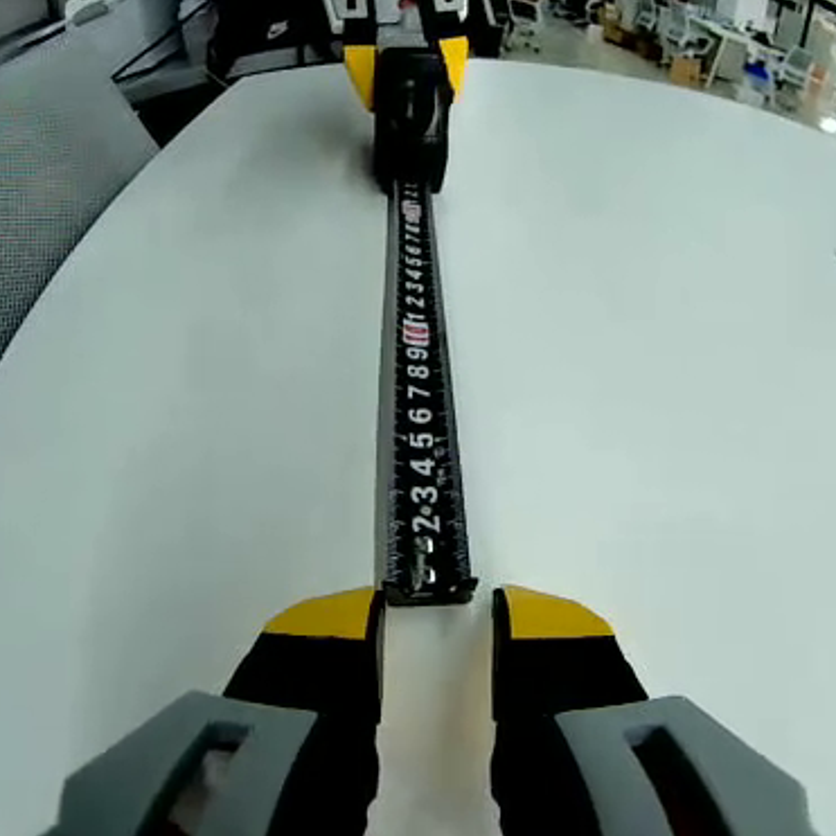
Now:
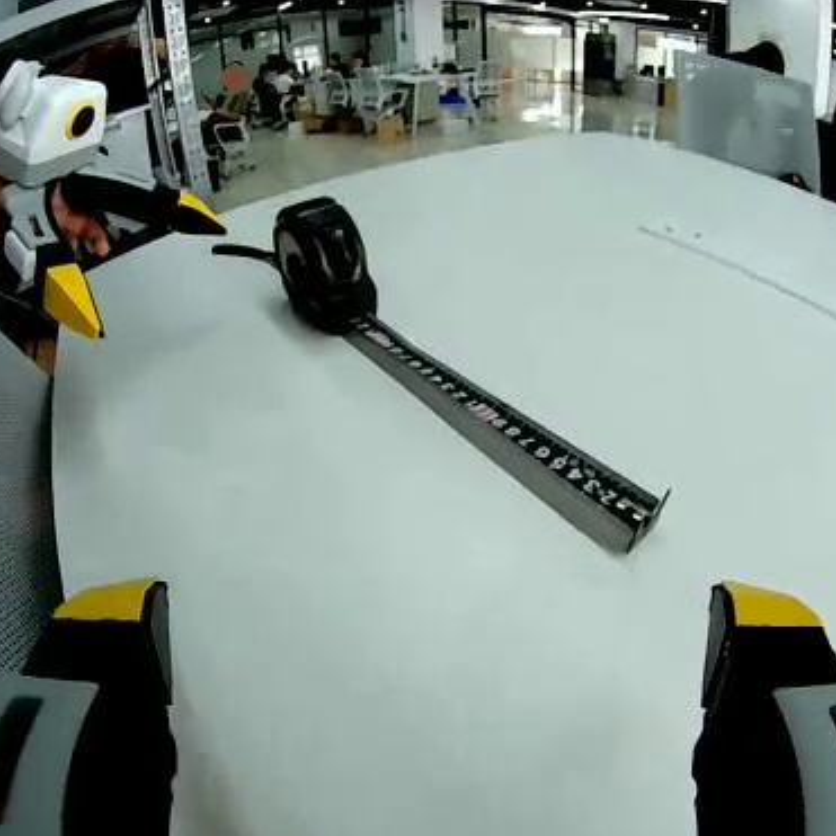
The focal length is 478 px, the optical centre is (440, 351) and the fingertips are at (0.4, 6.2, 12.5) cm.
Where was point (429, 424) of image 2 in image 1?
[363, 316]
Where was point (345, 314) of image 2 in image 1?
[398, 174]
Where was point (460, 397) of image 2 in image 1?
[411, 304]
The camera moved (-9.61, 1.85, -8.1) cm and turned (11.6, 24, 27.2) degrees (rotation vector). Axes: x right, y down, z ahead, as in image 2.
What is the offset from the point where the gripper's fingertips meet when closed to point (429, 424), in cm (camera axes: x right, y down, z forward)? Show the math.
In image 1: (363, 316)
Lens distortion: small
With the camera's turn undone = (363, 316) rotated by (-11.6, -24, -27.2) degrees = (148, 514)
Disparity in x = 148 − 429 = -281 px
Pixels from centre = 148 − 440 = -292 px
Depth = (focal length × move right − pixels from centre × move ahead) / disparity = (478 × (-9.61) − (-292) × (-8.1)) / (-281) = (-4593.58 − 2365.2) / (-281) = -6958.78 / (-281) = 24.8 cm
Right of the camera = (x − centre x) × depth / focal length = (429 − 440) × 24.8 / 478 = -0.6 cm
Down from the camera = (y − centre y) × depth / focal length = (424 − 351) × 24.8 / 478 = 3.8 cm
From the fingertips = (right, down, depth) − fingertips = (-0.6, 3.8, 24.8) − (0.4, 6.2, 12.5) = (-1.0, -2.4, 12.3) cm
Would the fingertips close on that exact spot? no
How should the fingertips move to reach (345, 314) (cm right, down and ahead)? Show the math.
In image 1: (398, 174)
Lens distortion: small
With the camera's turn undone = (398, 174) rotated by (-11.6, -24, -27.2) degrees = (123, 349)
Disparity in x = 123 − 345 = -222 px
Pixels from centre = 123 − 440 = -317 px
Depth = (focal length × move right − pixels from centre × move ahead) / disparity = (478 × (-9.61) − (-317) × (-8.1)) / (-222) = (-4593.58 − 2567.7) / (-222) = -7161.28 / (-222) = 32.3 cm
Right of the camera = (x − centre x) × depth / focal length = (345 − 440) × 32.3 / 478 = -6.4 cm
Down from the camera = (y − centre y) × depth / focal length = (314 − 351) × 32.3 / 478 = -2.5 cm
From the fingertips = (right, down, depth) − fingertips = (-6.4, -2.5, 32.3) − (0.4, 6.2, 12.5) = (-6.8, -8.7, 19.8) cm
Would the fingertips close on that exact spot? no
